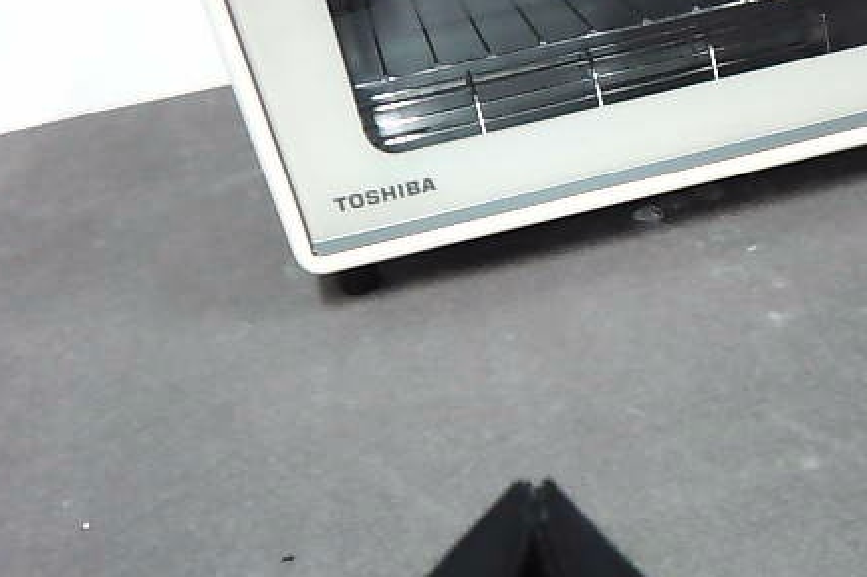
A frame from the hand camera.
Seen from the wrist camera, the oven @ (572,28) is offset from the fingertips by 1.4 centimetres right.
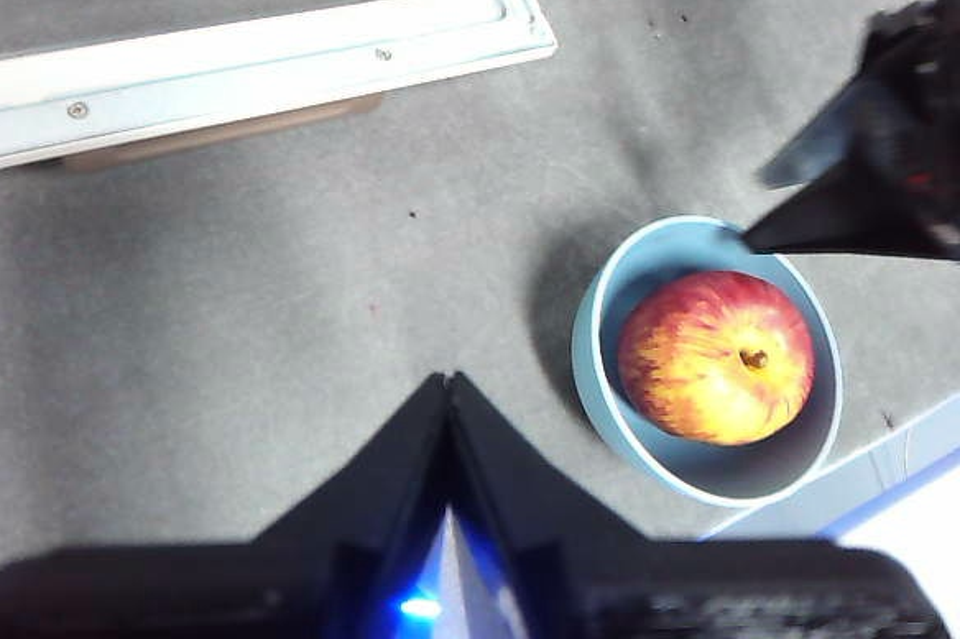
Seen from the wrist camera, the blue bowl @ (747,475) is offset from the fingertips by 12.7 centimetres right.
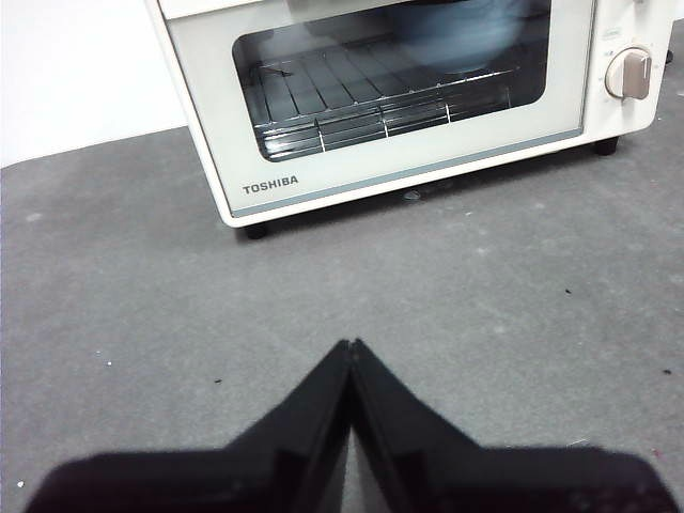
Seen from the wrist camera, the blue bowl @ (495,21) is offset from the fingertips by 9.8 centimetres right.
